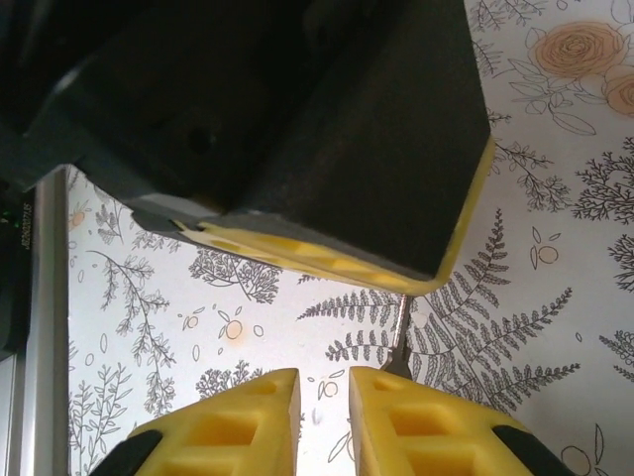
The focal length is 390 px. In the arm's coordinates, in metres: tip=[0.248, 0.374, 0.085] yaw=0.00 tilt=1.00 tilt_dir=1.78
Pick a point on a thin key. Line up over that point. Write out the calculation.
Thin key: pixel (401, 366)
Where the gripper would land: (381, 414)
Offset right in the picture ≈ 0.010 m
Offset up in the picture ≈ 0.017 m
Picture right, in the arm's axes = (cos(yaw), sin(yaw)) = (cos(0.00), sin(0.00)) = (1.000, 0.000)
Picture up, in the arm's axes = (-sin(yaw), cos(yaw)) = (0.000, 1.000)
Move = offset right · picture right + offset up · picture up = 0.010 · (1.000, 0.000) + 0.017 · (0.000, 1.000) = (0.010, 0.017) m
Goal = tip + move = (0.248, 0.374) + (0.010, 0.017) = (0.258, 0.391) m
Length of the move = √(0.010² + 0.017²) = 0.01972 m
Lined up before moving (within 0.02 m)? 0.01972 < 0.02, so yes
